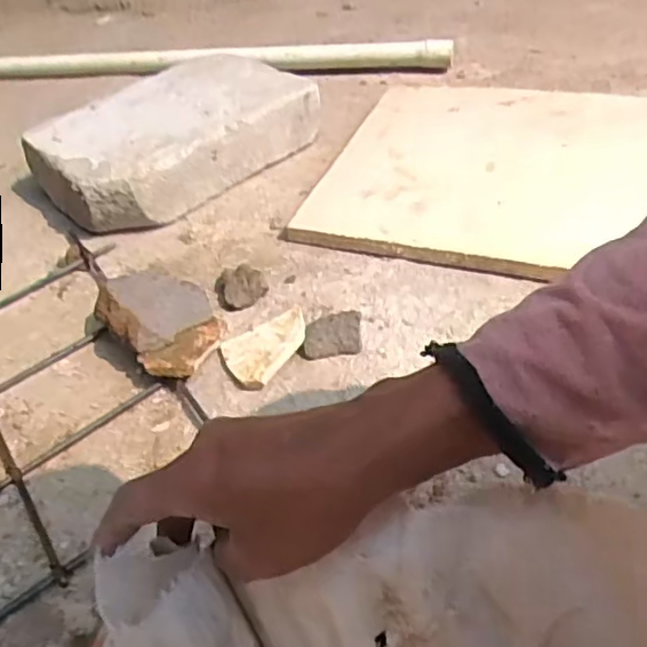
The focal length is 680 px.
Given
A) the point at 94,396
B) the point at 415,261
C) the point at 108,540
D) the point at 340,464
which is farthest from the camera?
the point at 415,261

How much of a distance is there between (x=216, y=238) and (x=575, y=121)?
1.415ft

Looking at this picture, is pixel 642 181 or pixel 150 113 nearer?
pixel 642 181

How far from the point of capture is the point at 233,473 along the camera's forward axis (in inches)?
11.19

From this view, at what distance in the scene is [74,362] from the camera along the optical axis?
1.987 ft

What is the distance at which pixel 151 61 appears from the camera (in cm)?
106.8

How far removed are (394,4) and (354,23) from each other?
0.104 metres

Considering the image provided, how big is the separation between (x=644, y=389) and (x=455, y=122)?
2.015ft

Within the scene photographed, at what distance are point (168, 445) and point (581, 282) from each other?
0.358m

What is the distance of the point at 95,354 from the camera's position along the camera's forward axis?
24.05 inches

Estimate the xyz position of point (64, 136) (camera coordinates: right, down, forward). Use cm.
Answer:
(-28.9, -20.9, 76.0)

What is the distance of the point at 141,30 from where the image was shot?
1.305 metres

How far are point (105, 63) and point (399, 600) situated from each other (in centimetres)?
101.6

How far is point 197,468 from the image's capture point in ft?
0.954

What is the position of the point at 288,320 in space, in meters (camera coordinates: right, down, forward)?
(-0.030, -0.002, 0.584)

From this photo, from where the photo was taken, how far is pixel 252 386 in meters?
0.555

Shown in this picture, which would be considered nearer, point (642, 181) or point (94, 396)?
point (94, 396)

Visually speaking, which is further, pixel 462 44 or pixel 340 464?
pixel 462 44

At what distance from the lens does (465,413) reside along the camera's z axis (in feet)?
0.866

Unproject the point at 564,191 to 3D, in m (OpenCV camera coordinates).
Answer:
(0.249, -0.136, 0.703)

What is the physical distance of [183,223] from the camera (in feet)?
2.484

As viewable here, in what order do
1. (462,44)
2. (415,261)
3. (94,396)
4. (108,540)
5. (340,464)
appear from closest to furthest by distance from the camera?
(340,464), (108,540), (94,396), (415,261), (462,44)

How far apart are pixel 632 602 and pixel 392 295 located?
1.237 ft
